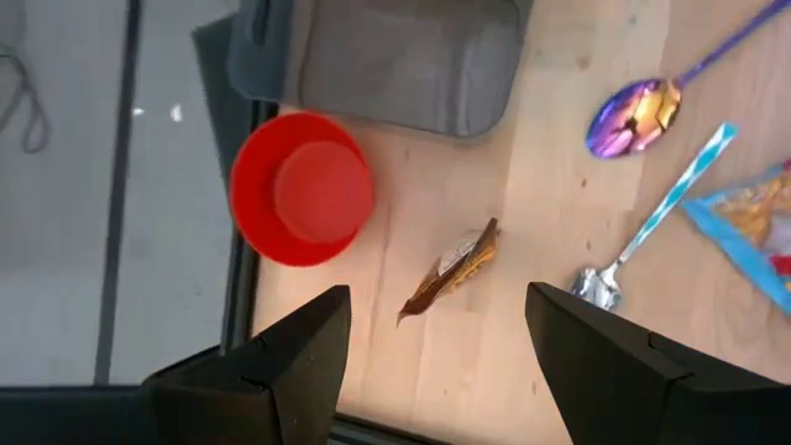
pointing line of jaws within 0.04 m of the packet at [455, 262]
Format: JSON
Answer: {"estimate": false}
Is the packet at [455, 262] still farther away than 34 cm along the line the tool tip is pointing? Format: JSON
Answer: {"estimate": false}
